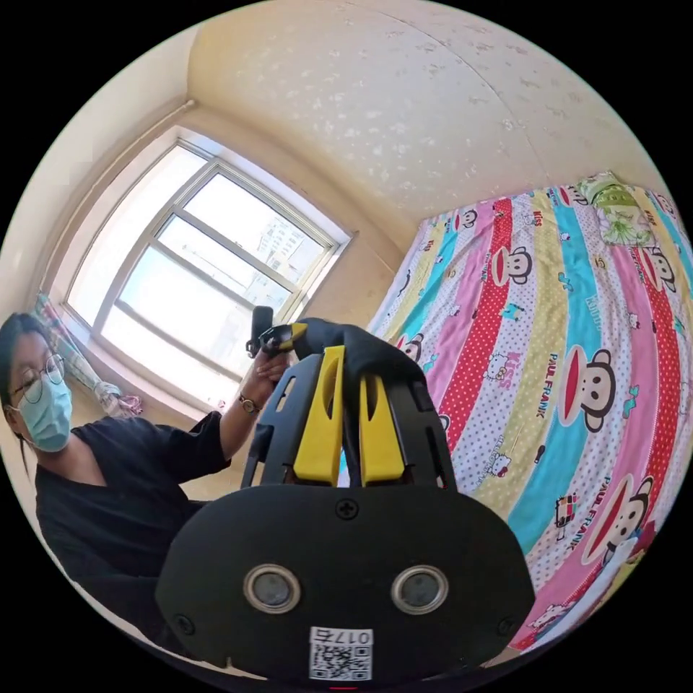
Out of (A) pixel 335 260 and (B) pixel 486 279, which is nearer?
(B) pixel 486 279

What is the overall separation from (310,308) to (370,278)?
0.598m

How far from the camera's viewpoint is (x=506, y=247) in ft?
1.948

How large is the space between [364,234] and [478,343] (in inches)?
57.29

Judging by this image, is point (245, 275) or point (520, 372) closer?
point (520, 372)

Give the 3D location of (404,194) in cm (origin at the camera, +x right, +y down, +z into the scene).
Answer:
(42.3, -115.5, 115.3)

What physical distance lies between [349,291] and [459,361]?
1.207m

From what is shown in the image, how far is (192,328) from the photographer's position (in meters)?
1.279

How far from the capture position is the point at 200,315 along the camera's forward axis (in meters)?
1.295

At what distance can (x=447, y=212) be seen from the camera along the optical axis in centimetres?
110.1

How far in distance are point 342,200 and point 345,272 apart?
0.651 meters

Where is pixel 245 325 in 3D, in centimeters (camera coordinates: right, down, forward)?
(-79.7, -23.0, 147.1)

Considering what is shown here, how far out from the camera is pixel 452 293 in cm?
73.7

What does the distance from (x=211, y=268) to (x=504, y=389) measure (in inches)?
72.52

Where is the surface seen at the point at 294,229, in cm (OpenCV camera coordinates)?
(-44.9, -108.3, 153.0)

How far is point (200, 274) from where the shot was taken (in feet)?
4.036

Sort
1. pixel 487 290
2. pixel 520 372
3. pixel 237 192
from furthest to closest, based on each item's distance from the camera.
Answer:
pixel 237 192 > pixel 487 290 > pixel 520 372

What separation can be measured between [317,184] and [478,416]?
1.848 metres

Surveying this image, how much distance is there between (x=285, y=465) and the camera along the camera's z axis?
6.1 centimetres

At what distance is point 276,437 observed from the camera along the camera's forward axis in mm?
69

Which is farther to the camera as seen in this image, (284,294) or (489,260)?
(284,294)

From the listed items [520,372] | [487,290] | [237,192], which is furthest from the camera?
[237,192]

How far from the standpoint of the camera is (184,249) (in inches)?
44.70
